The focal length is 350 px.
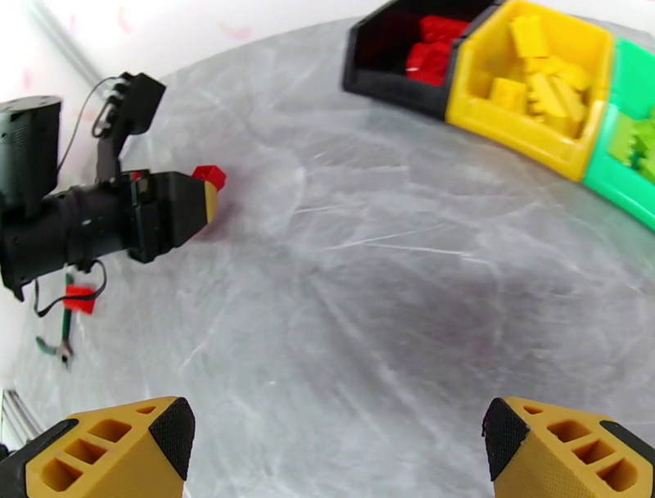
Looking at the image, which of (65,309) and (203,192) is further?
(65,309)

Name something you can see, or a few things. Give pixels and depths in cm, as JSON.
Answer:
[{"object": "green bin", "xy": [618, 187], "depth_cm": 17.5}, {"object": "yellow bin", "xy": [508, 123], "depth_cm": 22.3}]

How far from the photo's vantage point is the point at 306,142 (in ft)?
1.106

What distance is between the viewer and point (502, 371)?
19.1cm

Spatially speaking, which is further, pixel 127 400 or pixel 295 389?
pixel 127 400

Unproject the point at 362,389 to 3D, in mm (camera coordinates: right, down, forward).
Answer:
(17, 91, 216)

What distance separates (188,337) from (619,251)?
0.363m

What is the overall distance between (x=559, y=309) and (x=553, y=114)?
154mm

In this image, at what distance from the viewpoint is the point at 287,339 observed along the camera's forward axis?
0.817 feet

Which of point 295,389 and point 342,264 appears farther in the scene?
point 342,264

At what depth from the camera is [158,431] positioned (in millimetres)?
69

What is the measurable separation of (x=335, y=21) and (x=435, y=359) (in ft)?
1.659

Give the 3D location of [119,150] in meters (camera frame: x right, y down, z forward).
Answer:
(-0.167, -0.078, 0.217)

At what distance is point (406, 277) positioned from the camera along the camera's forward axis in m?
0.242

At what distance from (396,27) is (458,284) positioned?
0.926ft

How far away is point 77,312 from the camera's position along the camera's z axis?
0.358 metres

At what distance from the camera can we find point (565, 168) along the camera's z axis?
20.3 cm

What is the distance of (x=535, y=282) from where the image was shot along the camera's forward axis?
0.207 metres
